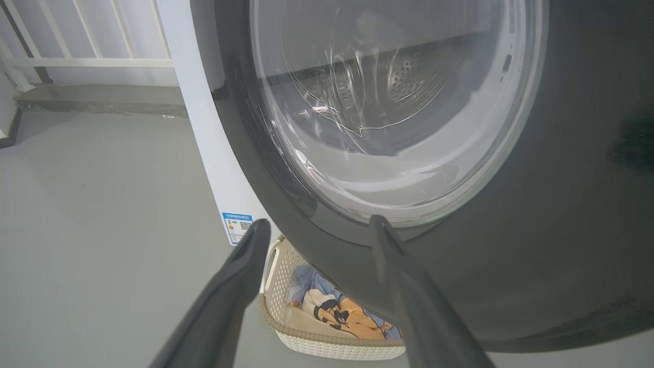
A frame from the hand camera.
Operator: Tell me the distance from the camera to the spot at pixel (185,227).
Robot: 0.654 m
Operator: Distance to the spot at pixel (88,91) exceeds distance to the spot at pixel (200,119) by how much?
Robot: 0.703 m
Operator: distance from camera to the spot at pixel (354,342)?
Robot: 0.345 m
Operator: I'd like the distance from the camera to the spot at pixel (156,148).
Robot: 0.925 m
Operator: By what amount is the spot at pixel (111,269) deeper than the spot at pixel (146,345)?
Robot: 0.112 m
